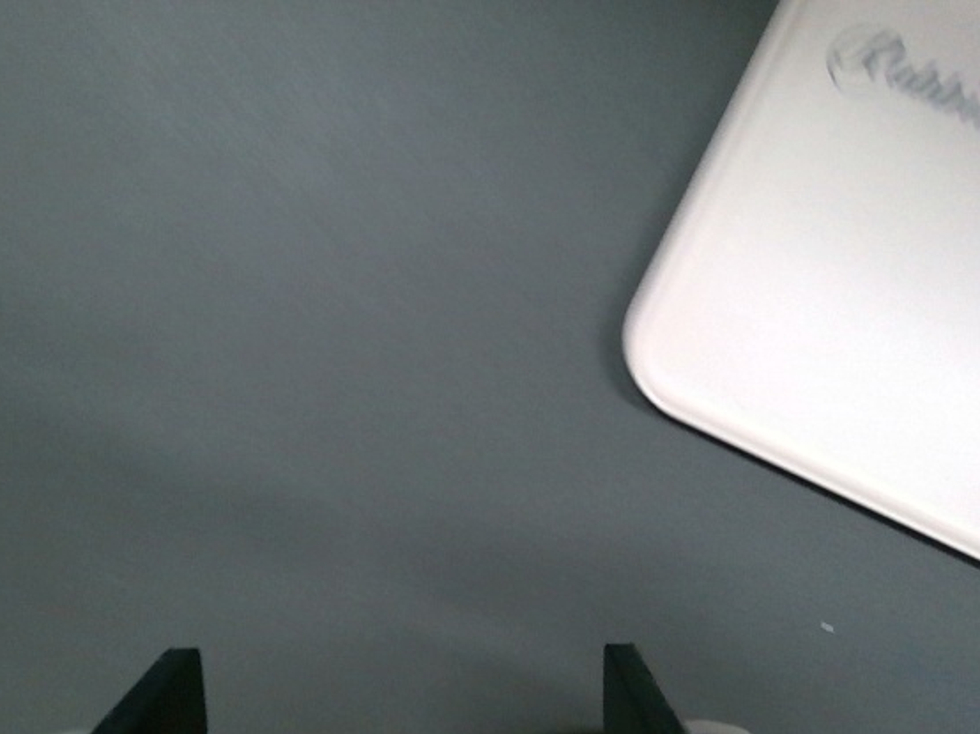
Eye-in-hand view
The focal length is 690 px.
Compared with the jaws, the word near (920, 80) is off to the right.
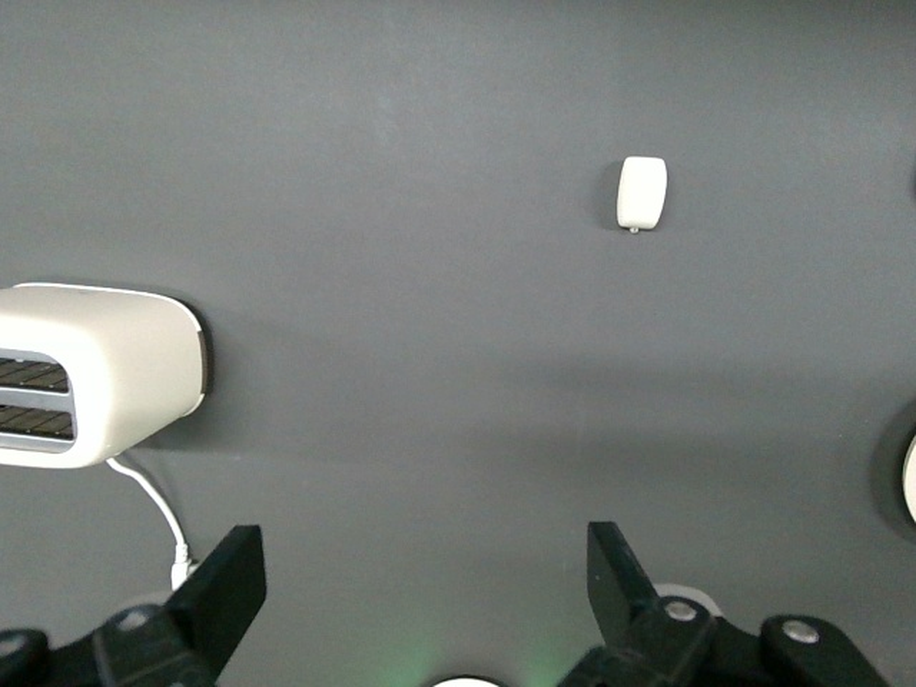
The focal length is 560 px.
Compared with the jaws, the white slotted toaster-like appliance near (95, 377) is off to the left.
